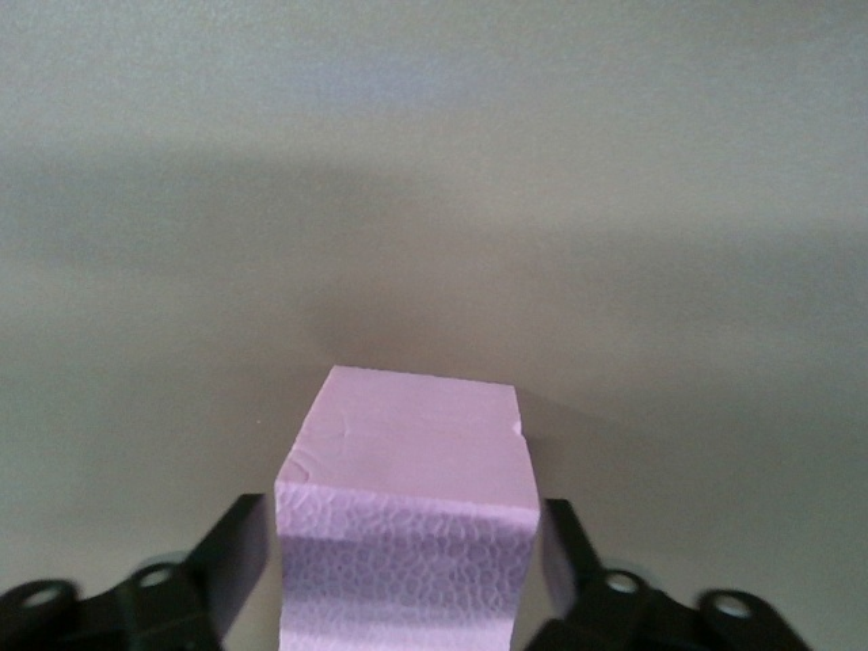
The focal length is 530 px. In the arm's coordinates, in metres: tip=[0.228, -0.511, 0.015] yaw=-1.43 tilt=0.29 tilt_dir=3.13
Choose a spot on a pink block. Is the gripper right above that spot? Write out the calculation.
Pink block: at (408, 468)
Spot straight below the gripper: (405, 530)
Gap right in the image: about 0.005 m
Gap up in the image: about 0.044 m
Image right, in the arm's axes = (cos(yaw), sin(yaw)) = (cos(-1.43), sin(-1.43)) = (0.140, -0.990)
Image up, in the arm's axes = (-sin(yaw), cos(yaw)) = (0.990, 0.140)
Move = gap right * image right + gap up * image up = 0.005 * (0.140, -0.990) + 0.044 * (0.990, 0.140) = (0.044, 0.001) m
Target = tip + move = (0.228, -0.511) + (0.044, 0.001) = (0.272, -0.510) m
Distance to move = sqrt(0.044^2 + 0.001^2) = 0.044 m
Lined up (within 0.02 m)? 0.044 >= 0.02, so no
